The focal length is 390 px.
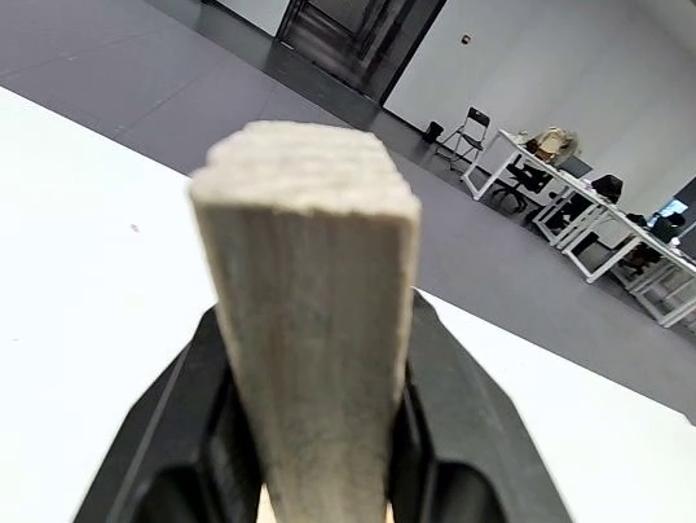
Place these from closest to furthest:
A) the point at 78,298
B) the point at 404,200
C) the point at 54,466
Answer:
the point at 404,200 < the point at 54,466 < the point at 78,298

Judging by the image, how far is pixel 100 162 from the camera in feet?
1.21

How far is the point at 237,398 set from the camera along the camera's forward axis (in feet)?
0.19

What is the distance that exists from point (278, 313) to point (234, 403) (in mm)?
17

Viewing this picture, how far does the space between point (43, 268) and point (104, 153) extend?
0.542ft

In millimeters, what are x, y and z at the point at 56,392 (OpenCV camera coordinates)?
(-159, 72, 209)

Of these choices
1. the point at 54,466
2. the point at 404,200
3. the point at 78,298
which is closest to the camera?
the point at 404,200

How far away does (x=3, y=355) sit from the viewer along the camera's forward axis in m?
0.21

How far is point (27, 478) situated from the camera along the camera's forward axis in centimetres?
17.6

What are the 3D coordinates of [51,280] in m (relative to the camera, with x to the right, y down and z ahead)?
(-0.195, 0.013, 0.257)

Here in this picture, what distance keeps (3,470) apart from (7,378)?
5.0 cm

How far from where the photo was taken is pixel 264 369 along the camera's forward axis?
0.06 metres

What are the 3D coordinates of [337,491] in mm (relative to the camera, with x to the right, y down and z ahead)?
(-2, 41, 68)

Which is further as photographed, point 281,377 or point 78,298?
point 78,298

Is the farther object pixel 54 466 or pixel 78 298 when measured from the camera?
pixel 78 298

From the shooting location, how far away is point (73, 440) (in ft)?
0.65

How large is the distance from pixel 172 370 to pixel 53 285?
256 mm

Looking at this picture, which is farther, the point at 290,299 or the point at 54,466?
the point at 54,466

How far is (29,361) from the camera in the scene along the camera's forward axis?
0.21 metres

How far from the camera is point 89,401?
21.5 centimetres

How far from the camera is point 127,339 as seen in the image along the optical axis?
25.3cm

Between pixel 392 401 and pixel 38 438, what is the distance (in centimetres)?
21.9
